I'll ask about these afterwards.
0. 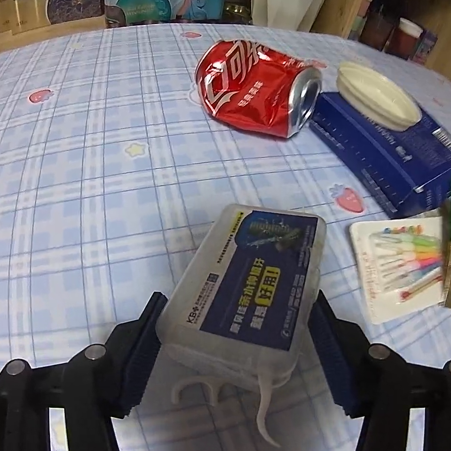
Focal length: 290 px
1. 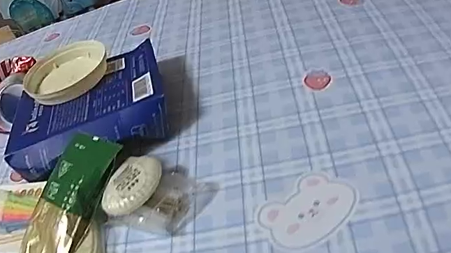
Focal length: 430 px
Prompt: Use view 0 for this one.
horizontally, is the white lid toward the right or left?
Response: Right

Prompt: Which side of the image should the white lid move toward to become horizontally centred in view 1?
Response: Right

